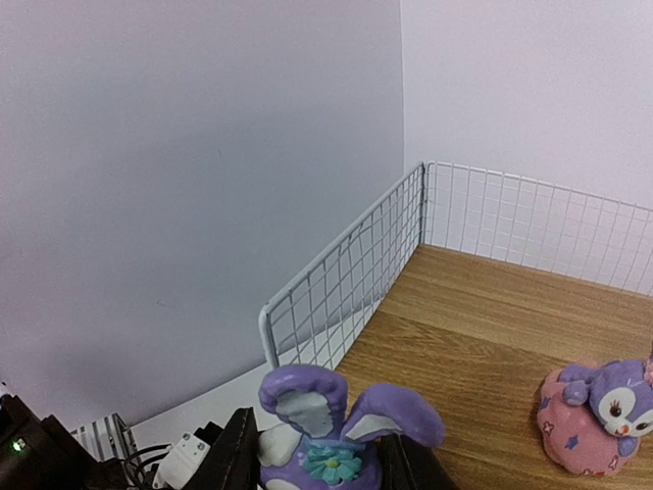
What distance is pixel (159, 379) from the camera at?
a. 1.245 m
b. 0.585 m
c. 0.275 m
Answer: b
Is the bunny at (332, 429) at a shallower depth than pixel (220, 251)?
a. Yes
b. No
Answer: a
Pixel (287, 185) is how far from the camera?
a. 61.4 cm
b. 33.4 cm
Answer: a
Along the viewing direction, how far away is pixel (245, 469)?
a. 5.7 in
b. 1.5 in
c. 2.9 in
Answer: c
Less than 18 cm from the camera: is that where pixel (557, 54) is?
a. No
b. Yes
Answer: a
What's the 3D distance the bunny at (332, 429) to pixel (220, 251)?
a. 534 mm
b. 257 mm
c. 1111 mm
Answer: a
